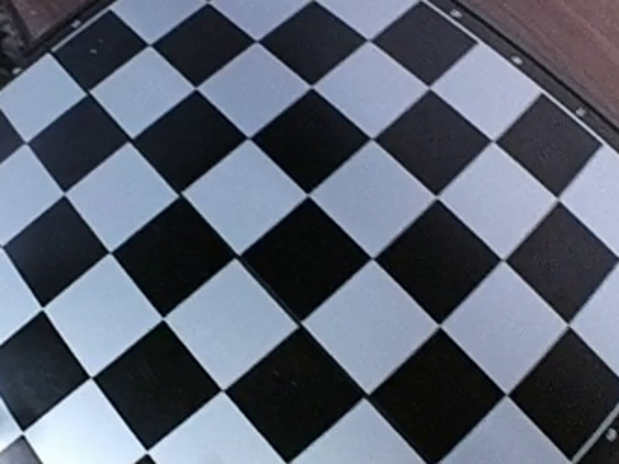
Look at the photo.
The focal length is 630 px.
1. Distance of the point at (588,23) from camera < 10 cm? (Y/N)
N.
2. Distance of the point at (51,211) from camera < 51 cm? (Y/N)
Y.
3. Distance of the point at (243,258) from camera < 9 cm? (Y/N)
N.
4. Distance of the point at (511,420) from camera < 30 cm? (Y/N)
Y.
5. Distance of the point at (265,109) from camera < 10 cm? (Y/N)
N.
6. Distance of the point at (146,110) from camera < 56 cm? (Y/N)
Y.
